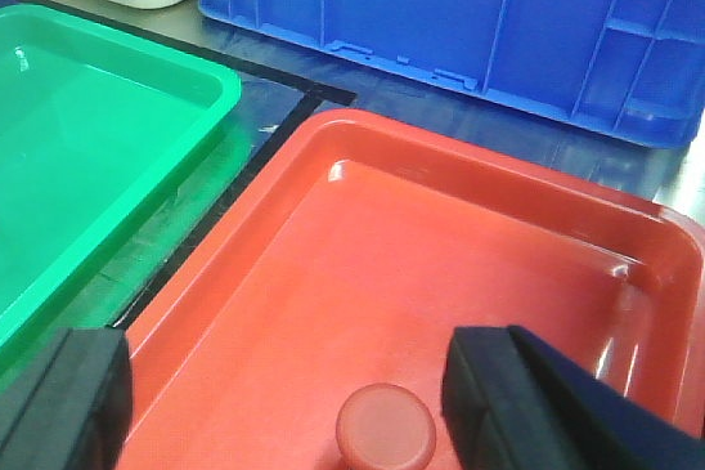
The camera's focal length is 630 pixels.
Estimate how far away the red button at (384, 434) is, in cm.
24.2
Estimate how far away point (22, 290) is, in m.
0.389
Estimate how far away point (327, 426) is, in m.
0.322
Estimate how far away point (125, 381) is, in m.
0.106
